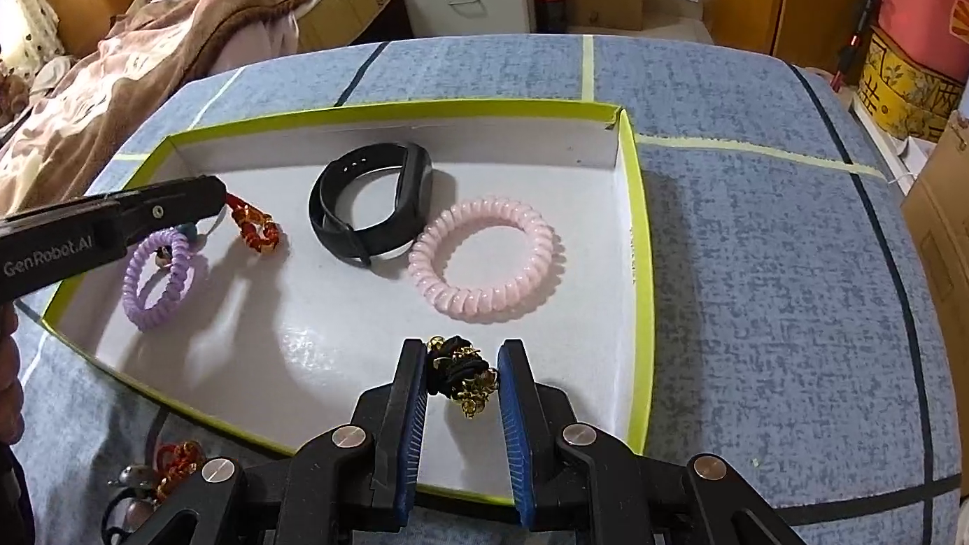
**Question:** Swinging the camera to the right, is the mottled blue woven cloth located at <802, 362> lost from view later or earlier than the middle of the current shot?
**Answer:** Later.

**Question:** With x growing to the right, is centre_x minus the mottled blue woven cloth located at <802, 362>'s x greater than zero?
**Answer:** No.

